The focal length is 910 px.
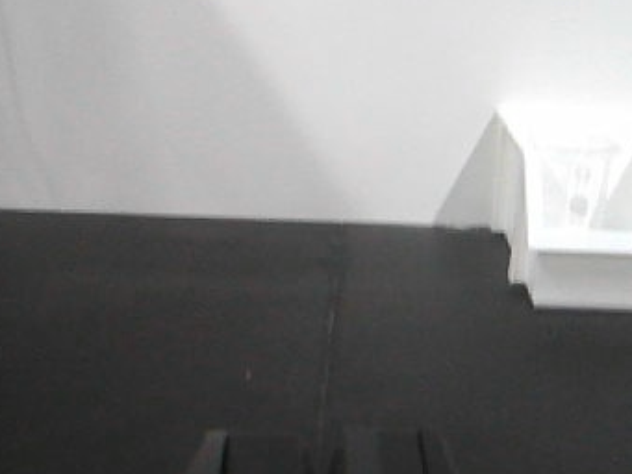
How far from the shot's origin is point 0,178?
0.90m

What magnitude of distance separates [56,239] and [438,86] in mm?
376

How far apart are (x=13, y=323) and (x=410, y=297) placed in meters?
0.29

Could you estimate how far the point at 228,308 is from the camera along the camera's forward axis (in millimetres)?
677

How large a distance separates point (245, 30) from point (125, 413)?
0.44 meters

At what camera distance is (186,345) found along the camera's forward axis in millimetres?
614

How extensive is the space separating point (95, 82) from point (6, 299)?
0.27 m

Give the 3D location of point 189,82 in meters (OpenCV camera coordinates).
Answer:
(-0.119, -0.145, 0.864)

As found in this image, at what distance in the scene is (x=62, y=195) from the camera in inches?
35.52

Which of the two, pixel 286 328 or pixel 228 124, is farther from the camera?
pixel 228 124

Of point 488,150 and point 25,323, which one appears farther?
point 488,150

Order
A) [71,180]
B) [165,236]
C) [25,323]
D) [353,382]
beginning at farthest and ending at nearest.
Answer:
1. [71,180]
2. [165,236]
3. [25,323]
4. [353,382]

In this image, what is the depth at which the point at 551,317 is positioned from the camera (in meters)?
0.67

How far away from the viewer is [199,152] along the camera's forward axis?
0.88 m

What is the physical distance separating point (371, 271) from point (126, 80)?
30.5 centimetres

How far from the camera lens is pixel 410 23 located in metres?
0.84

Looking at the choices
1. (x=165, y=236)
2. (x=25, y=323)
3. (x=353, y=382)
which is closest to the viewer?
(x=353, y=382)

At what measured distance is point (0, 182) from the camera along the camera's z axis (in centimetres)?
89.9

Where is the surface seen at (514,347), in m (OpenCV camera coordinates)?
(0.135, 0.075, 0.622)

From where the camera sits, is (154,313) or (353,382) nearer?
(353,382)

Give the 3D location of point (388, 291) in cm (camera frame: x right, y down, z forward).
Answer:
(5.7, 4.3, 71.6)

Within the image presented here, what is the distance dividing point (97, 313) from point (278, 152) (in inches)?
11.19

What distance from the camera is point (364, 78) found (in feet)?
2.81
